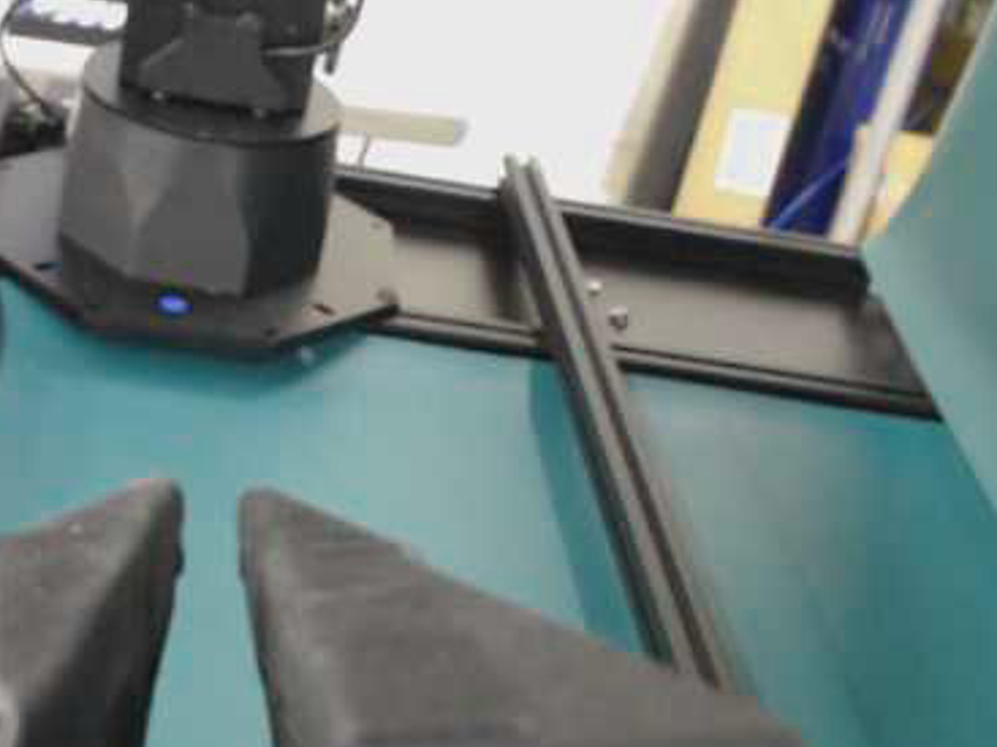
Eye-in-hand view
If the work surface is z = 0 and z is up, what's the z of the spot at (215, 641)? 0 millimeters
